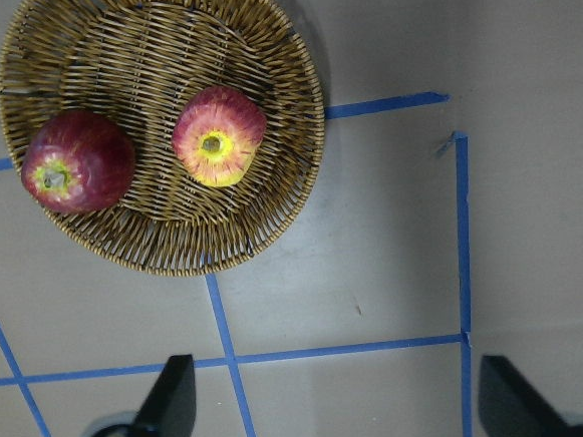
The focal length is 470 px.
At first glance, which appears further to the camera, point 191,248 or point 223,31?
point 191,248

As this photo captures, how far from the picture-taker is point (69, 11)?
350 mm

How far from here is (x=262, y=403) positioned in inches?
20.32

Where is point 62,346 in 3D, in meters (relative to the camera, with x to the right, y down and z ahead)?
(-0.243, 0.136, 0.499)

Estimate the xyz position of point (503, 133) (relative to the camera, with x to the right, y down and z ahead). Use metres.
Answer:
(0.176, -0.071, 0.388)

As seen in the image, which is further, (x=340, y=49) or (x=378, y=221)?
(x=378, y=221)

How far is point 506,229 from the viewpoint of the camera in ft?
1.381

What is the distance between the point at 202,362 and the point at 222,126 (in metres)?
0.279

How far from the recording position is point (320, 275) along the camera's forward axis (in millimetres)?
449

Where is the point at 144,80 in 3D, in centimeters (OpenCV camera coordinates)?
(-11.8, -11.1, 37.8)

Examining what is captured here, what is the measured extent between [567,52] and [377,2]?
153 mm

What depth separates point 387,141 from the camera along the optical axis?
0.396 meters

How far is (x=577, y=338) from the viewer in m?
0.462

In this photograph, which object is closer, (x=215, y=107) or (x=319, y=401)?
(x=215, y=107)

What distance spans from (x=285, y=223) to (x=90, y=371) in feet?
0.969

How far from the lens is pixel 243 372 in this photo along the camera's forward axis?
0.501 m

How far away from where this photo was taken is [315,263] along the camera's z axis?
0.445 meters

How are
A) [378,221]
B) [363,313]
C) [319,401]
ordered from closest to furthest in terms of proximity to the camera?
[378,221], [363,313], [319,401]

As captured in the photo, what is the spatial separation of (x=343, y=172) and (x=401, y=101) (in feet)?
0.250

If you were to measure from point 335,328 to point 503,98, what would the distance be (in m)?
0.261

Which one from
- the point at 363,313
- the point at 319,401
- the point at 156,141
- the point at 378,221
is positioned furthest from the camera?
the point at 319,401

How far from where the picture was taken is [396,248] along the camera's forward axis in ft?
1.424

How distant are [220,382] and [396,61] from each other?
369 millimetres
